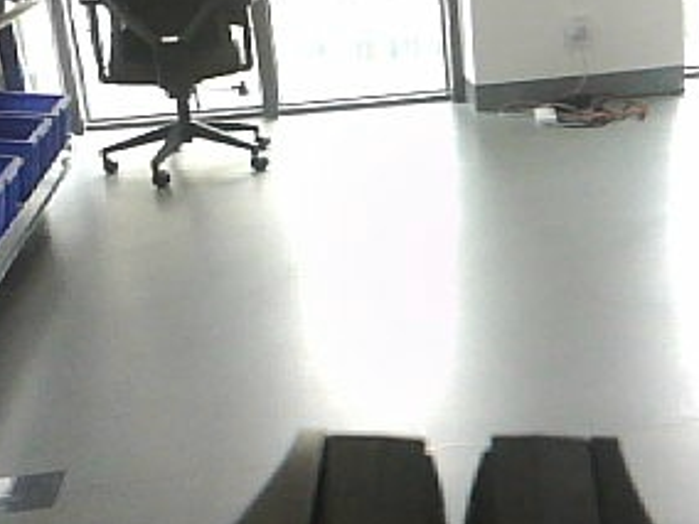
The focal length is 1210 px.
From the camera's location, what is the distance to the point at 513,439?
0.365 feet

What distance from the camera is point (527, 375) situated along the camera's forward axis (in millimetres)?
2448

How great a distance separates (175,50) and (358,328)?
1.774 meters

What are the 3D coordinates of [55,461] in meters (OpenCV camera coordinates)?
(-0.543, 0.369, 2.297)

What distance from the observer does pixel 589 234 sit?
330.9 centimetres

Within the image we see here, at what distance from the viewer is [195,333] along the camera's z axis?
2.869 meters

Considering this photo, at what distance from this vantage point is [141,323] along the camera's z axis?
295.7 centimetres

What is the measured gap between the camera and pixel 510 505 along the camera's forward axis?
9.8cm

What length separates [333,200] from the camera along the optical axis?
3.905 metres

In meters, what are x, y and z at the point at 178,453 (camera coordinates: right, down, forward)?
(-0.314, 0.354, 2.270)

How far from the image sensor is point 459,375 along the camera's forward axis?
248.3cm

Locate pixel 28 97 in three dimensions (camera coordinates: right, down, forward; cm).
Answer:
(-100.9, -52.2, 389.7)

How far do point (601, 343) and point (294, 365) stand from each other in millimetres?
662

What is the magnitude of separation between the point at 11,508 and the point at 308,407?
1.919 ft

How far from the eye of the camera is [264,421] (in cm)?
236.5
